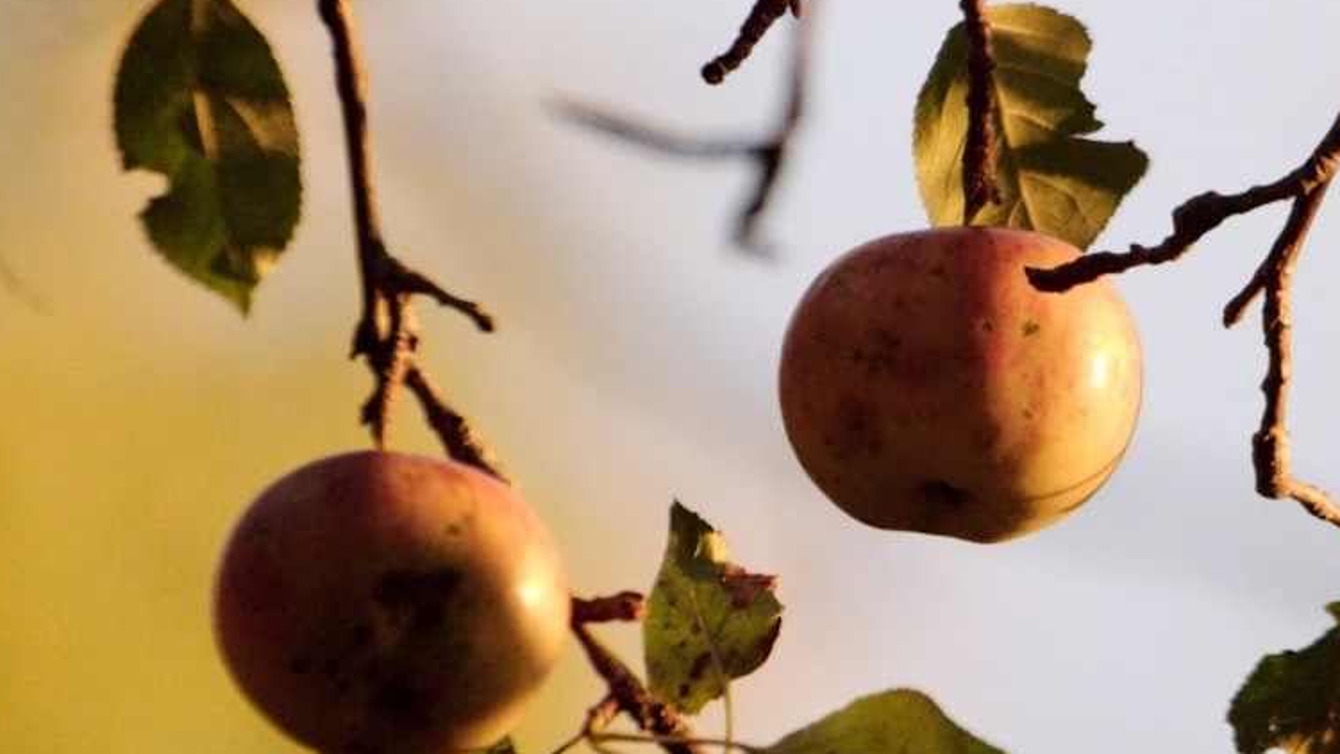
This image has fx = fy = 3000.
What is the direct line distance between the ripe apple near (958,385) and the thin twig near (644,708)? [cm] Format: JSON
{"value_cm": 8.1}
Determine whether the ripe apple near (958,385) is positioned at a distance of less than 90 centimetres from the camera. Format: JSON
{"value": true}
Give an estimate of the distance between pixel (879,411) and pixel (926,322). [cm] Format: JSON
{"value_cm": 1.8}
